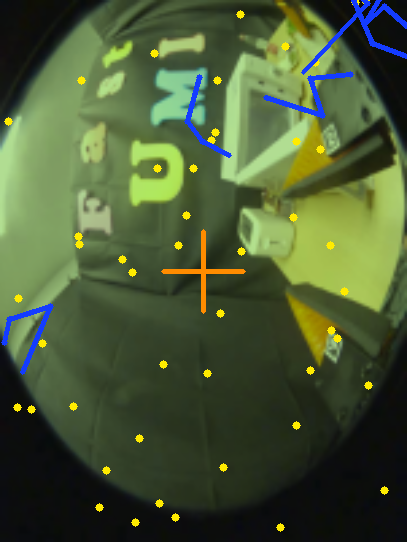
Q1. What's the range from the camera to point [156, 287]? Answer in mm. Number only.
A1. 1039

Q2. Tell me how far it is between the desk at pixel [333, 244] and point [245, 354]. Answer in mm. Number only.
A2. 582

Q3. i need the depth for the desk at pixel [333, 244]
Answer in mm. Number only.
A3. 339

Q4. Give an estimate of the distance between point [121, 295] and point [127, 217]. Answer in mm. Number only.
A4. 464

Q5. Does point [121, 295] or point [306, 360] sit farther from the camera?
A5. point [121, 295]

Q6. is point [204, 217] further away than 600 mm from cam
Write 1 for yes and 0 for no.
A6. 1

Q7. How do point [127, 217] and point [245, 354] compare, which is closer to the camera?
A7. point [245, 354]

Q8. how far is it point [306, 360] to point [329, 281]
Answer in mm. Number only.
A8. 500

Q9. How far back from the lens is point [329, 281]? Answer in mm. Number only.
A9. 360

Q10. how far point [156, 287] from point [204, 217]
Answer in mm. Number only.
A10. 516

